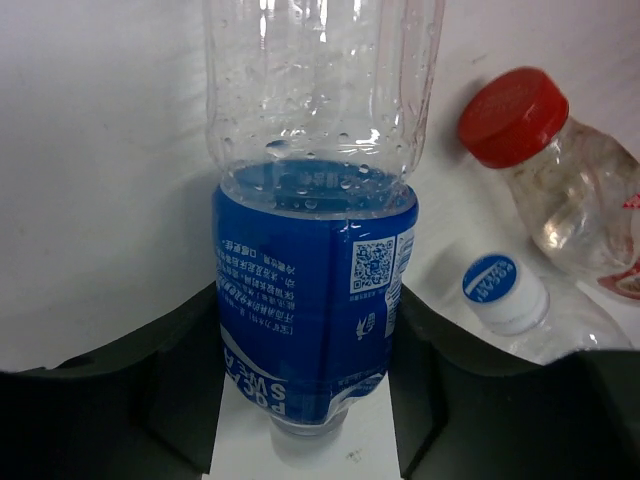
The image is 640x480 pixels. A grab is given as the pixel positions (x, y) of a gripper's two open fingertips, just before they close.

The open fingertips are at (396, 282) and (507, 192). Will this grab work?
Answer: No

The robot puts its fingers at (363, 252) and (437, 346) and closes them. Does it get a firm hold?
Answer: No

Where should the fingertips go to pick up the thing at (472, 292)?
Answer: [[451, 335], [506, 231]]

